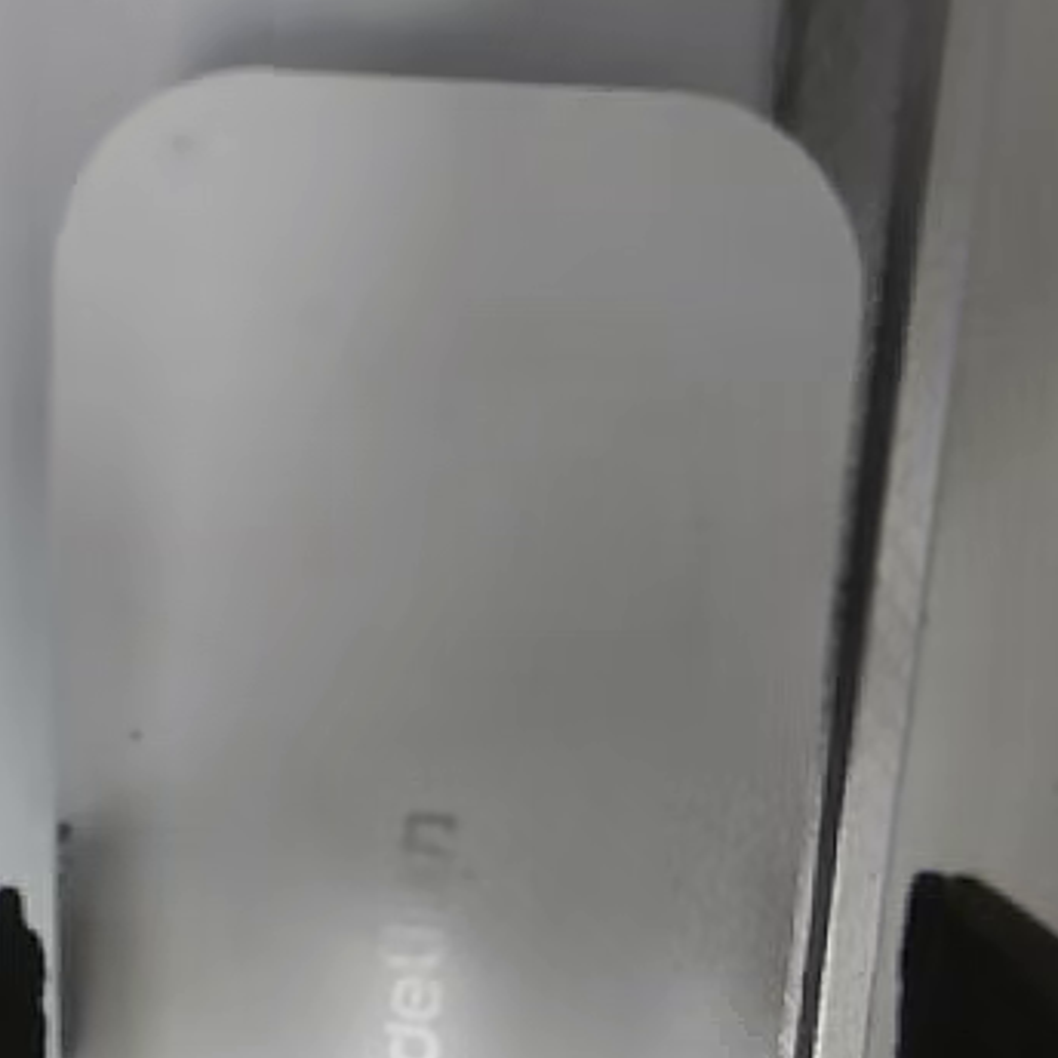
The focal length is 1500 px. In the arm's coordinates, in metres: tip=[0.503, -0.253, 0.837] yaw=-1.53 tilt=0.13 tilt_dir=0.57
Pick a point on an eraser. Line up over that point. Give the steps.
Eraser: at (447, 604)
Going straight down, the gripper lands at: (465, 959)
Error right in the image ≈ -0.002 m
Error up in the image ≈ 0.029 m
Image right, in the arm's axes = (cos(yaw), sin(yaw)) = (cos(-1.53), sin(-1.53)) = (0.041, -0.999)
Image up, in the arm's axes = (-sin(yaw), cos(yaw)) = (0.999, 0.041)
Move = error right × image right + error up × image up = -0.002 × (0.041, -0.999) + 0.029 × (0.999, 0.041) = (0.029, 0.003) m
New position = tip + move = (0.503, -0.253) + (0.029, 0.003) = (0.532, -0.250) m
Distance to move = √(0.029² + 0.003²) = 0.029 m
Lined up to begin with (within 0.02 m)? 0.029 ≥ 0.02, so no
